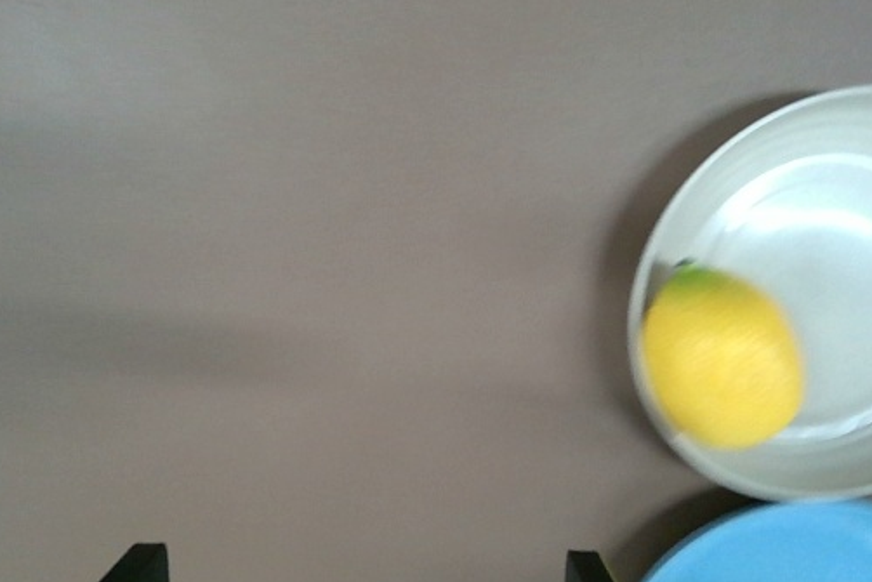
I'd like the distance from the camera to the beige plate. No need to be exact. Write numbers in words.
three hundred thirteen millimetres

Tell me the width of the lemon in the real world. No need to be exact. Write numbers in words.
seventy-seven millimetres

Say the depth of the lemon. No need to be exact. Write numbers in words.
two hundred eighty millimetres

